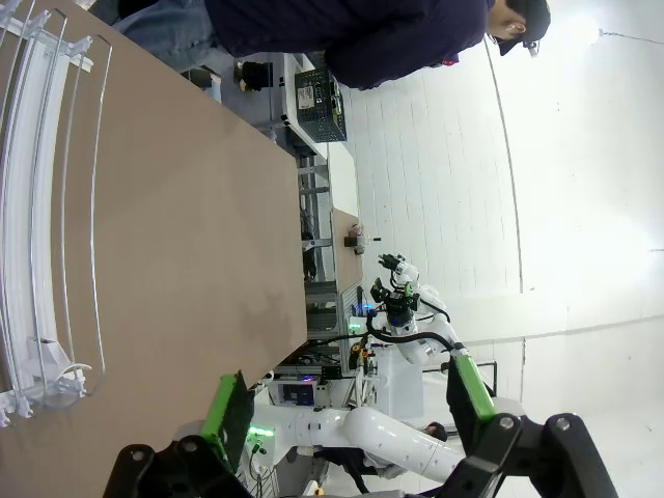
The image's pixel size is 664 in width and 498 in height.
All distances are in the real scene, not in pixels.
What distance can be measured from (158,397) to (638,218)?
4.75 m

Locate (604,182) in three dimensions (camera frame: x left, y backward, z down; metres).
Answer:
(-3.002, -3.452, -0.978)

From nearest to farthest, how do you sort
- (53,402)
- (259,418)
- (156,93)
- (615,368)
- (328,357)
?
1. (53,402)
2. (156,93)
3. (259,418)
4. (328,357)
5. (615,368)

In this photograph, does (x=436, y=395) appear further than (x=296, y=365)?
Yes

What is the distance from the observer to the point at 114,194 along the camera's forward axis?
41.2 cm

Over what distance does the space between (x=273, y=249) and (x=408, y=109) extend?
3743mm

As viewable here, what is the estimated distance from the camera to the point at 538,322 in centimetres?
372.2

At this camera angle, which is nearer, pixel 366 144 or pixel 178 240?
pixel 178 240

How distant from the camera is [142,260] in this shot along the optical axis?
0.46m

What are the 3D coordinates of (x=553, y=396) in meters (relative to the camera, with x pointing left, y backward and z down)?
(-2.459, -3.670, 1.480)

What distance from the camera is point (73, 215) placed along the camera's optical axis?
0.34m

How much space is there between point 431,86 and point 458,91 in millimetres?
326

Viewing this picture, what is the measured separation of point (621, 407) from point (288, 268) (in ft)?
14.99

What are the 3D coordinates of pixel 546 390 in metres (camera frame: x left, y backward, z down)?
(-2.361, -3.698, 1.400)

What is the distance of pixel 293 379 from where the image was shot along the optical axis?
10.185 feet

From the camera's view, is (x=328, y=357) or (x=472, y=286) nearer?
(x=328, y=357)

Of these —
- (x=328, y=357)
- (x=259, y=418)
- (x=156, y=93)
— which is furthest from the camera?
(x=328, y=357)

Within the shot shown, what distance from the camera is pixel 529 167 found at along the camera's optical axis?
12.217ft

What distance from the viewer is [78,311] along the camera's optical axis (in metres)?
0.34

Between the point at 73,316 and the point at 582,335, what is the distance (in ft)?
14.71

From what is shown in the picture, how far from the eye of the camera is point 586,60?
3359 mm

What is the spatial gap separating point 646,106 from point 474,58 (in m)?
2.31

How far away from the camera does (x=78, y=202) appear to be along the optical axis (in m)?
0.35
